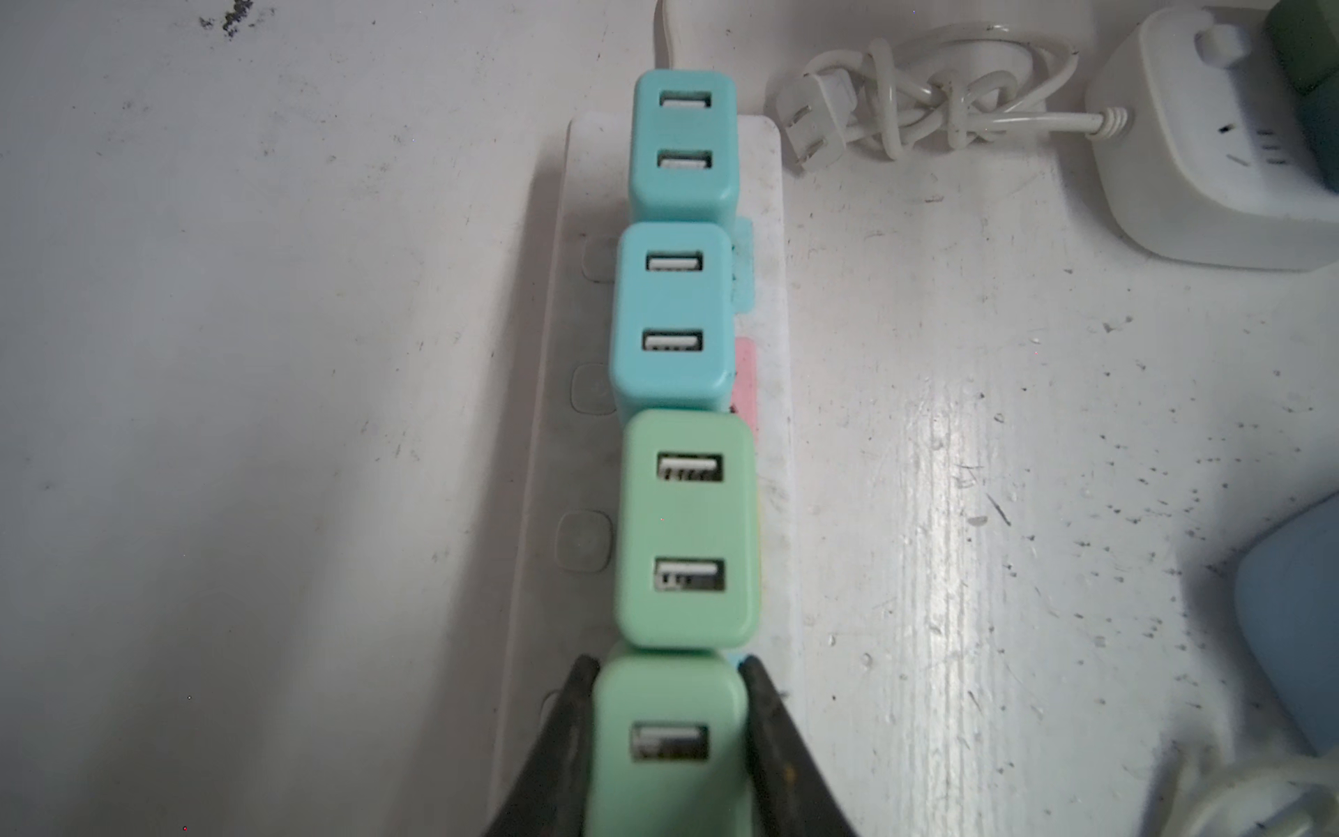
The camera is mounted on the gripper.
Judging by the image, how wide do you think the plug seen at (685, 585) is? I need it in cm.
=> Around 2.5 cm, I'd say.
